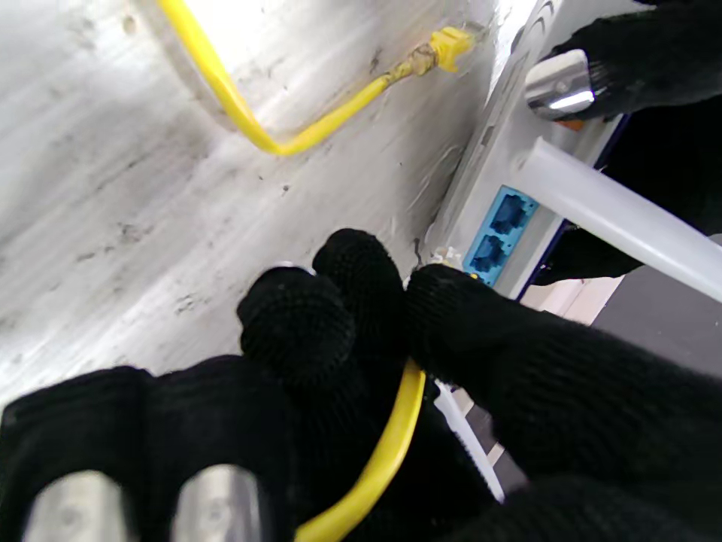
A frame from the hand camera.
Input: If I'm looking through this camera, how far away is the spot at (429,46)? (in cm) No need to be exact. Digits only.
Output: 17
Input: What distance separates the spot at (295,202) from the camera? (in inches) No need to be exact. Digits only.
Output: 6
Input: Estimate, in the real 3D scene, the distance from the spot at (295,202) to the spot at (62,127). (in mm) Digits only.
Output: 77
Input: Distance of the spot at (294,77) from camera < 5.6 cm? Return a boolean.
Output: false
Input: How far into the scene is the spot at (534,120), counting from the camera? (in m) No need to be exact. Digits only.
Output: 0.12
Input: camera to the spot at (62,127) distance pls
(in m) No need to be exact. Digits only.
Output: 0.08
